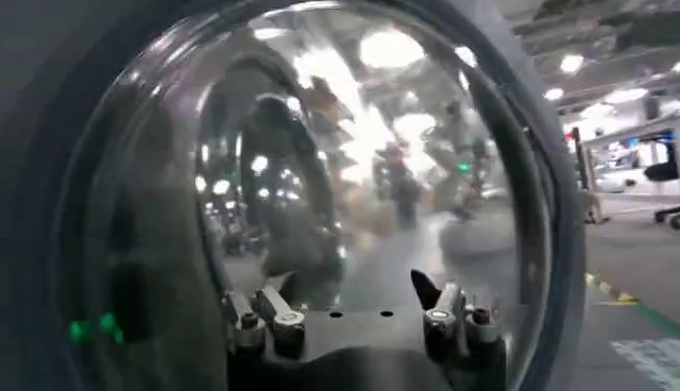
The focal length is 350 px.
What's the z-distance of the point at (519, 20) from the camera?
That's 592.0 cm.
